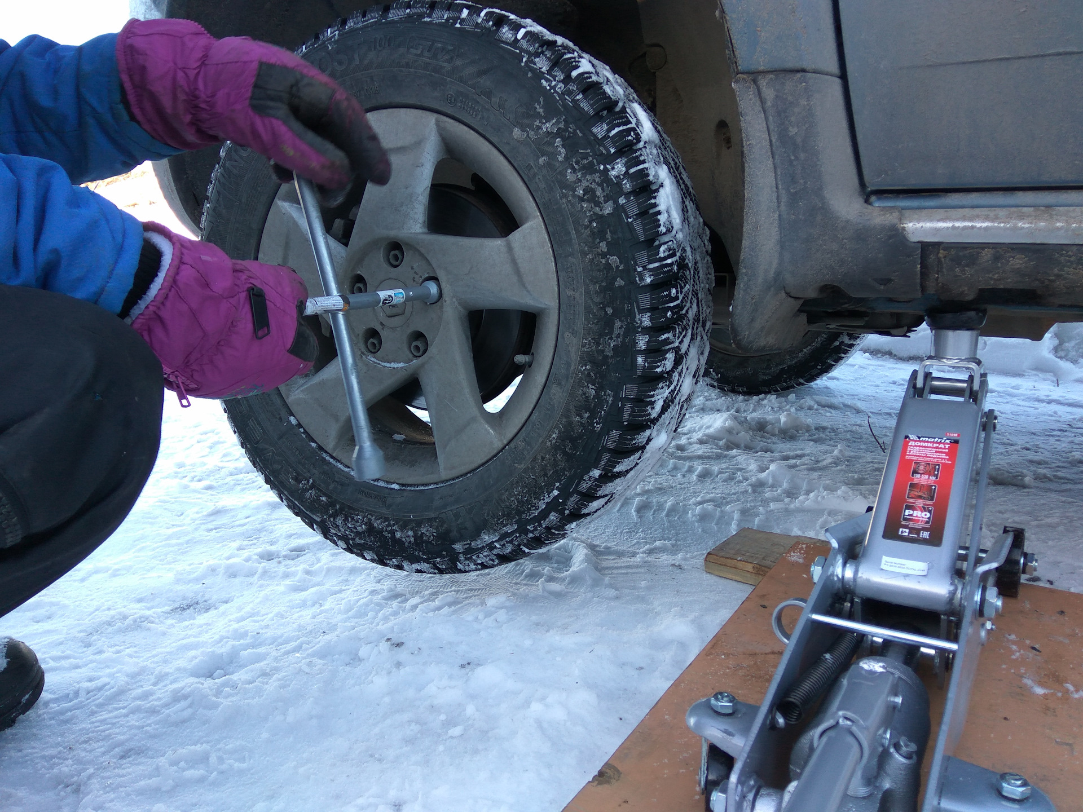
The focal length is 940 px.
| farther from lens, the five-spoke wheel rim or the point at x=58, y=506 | the five-spoke wheel rim |
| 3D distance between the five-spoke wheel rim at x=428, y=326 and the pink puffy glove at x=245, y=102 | 305 mm |
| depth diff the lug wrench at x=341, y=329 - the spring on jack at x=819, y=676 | 171 mm |
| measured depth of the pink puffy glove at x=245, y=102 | 920 mm |
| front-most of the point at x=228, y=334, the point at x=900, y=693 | the point at x=900, y=693 |
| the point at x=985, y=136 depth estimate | 806 mm |
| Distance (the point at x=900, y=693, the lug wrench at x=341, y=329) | 592 mm |
